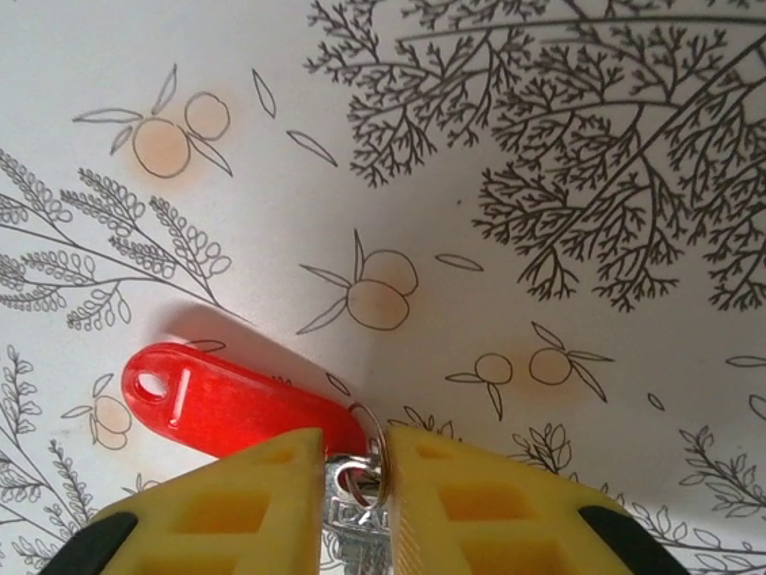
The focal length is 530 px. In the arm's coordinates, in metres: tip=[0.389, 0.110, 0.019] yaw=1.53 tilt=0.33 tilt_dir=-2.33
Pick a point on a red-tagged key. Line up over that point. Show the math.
Red-tagged key: pixel (204, 402)
Going straight down, the gripper lands at: (361, 436)
Error right in the image: about -0.030 m
Error up in the image: about 0.004 m
Image right, in the arm's axes = (cos(yaw), sin(yaw)) = (cos(1.53), sin(1.53)) = (0.041, 0.999)
Image up, in the arm's axes = (-sin(yaw), cos(yaw)) = (-0.999, 0.041)
Move = error right * image right + error up * image up = -0.030 * (0.041, 0.999) + 0.004 * (-0.999, 0.041) = (-0.005, -0.030) m
New position = tip + move = (0.389, 0.110) + (-0.005, -0.030) = (0.384, 0.080) m
Length of the move = sqrt((-0.005)^2 + (-0.030)^2) = 0.030 m
Already lined up (within 0.02 m)? 0.030 >= 0.02, so no
